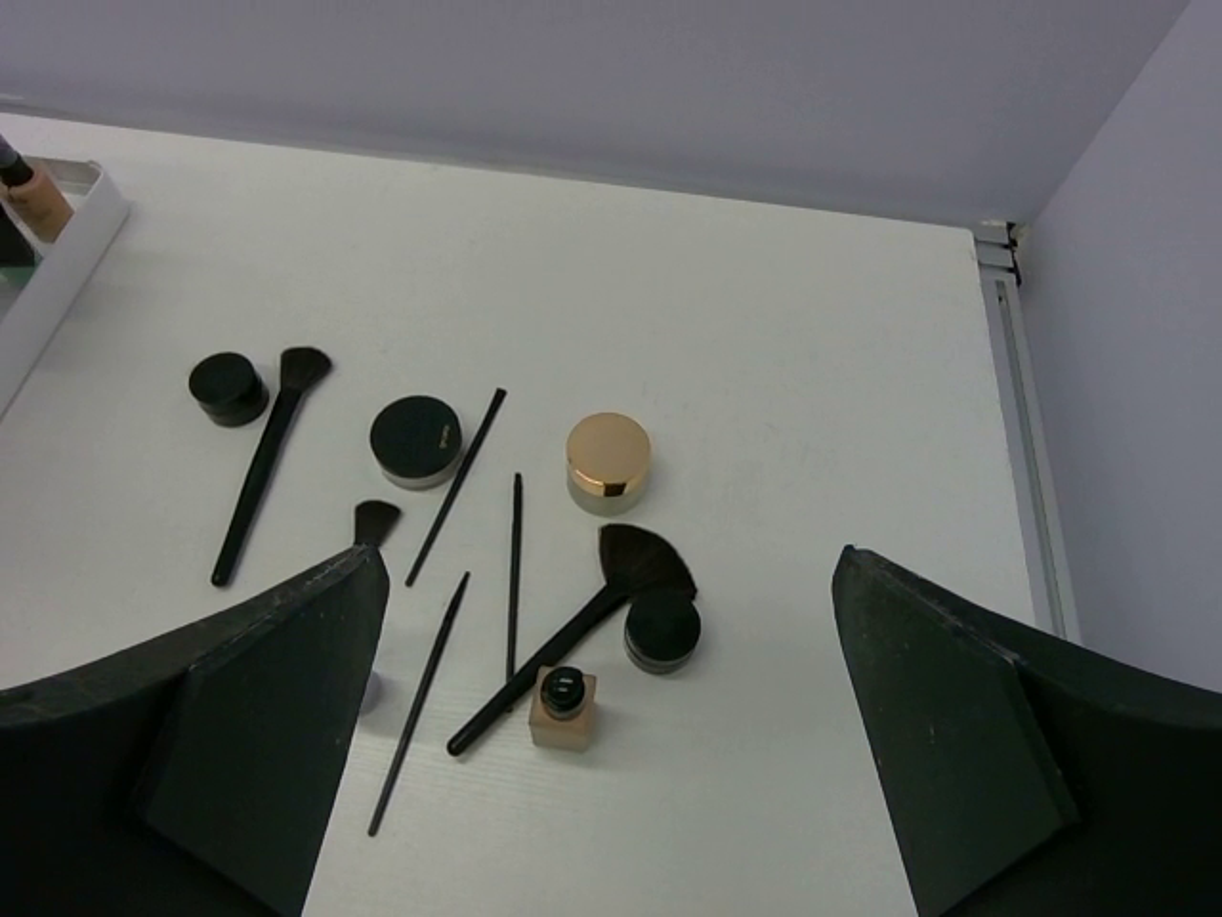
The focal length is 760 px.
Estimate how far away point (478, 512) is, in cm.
51.3
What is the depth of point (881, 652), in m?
0.121
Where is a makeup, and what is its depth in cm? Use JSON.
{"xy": [608, 459], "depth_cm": 48.7}
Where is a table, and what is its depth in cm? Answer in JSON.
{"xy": [802, 308], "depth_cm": 61.4}
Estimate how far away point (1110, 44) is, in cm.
54.2
